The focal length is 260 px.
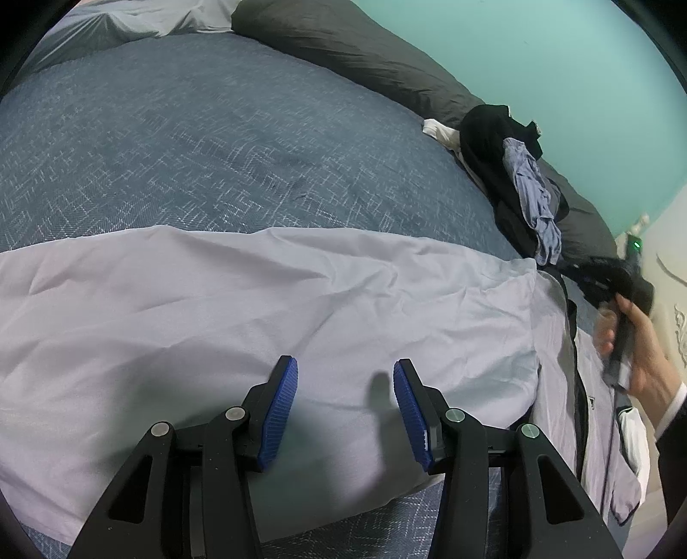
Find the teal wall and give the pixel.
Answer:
[558,65]

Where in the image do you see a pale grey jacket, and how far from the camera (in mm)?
[258, 310], 113 mm

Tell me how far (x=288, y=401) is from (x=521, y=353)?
0.20 meters

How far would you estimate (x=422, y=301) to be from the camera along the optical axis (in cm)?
17.0

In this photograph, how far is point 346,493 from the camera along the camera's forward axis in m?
0.09

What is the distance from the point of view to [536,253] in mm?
445

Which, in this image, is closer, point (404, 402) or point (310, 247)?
point (404, 402)

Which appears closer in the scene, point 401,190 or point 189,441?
point 189,441

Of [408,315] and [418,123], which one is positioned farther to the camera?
[418,123]

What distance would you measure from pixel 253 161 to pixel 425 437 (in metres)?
0.20

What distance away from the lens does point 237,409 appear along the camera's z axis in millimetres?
77

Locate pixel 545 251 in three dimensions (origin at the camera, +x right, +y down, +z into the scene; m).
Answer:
(0.438, -0.091, 0.445)

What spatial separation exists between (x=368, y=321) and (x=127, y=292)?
0.12 metres

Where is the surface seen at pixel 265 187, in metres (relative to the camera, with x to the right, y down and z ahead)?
(-0.055, -0.074, 0.169)

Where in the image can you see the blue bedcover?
(215,151)

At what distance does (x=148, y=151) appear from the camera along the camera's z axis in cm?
12.9

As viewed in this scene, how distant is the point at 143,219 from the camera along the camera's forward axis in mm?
110

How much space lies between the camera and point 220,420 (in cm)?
7.0

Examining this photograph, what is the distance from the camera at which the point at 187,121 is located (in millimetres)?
164

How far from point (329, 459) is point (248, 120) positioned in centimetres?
28.1
